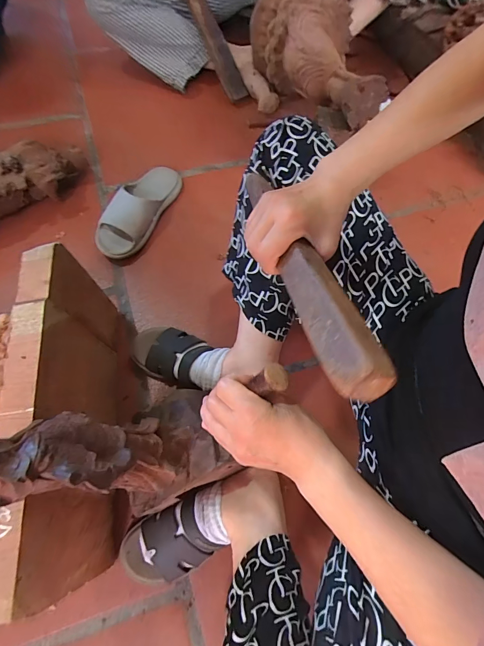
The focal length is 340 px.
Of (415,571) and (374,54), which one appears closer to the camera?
(415,571)

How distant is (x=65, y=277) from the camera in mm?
475

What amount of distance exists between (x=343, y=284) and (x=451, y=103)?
20.7cm

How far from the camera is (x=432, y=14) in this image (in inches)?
37.48

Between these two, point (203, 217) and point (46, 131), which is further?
point (46, 131)

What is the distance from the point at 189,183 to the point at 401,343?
60.1cm

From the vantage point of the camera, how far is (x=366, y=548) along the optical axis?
0.885 ft

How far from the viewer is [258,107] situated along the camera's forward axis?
877mm

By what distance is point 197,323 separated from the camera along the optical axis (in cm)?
65.1

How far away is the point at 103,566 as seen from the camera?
0.457m

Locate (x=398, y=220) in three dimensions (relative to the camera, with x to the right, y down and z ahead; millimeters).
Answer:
(358, -234, 789)

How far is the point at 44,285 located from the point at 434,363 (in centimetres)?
45.8

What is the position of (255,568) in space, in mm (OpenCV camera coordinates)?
(15, 269, 377)

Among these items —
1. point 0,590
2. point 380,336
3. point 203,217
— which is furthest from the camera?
point 203,217

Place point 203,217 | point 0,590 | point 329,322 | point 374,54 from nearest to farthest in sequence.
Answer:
point 329,322
point 0,590
point 203,217
point 374,54

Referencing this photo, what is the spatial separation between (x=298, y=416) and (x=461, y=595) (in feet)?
0.540

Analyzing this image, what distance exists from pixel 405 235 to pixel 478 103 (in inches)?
19.53

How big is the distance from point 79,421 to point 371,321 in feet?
1.115

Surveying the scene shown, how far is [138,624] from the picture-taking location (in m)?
0.476

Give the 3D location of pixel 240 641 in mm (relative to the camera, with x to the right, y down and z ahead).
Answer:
(-1, 308, 333)

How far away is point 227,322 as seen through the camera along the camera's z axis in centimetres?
65.0

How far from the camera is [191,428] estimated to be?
0.431 meters

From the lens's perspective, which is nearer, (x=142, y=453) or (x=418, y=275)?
(x=142, y=453)
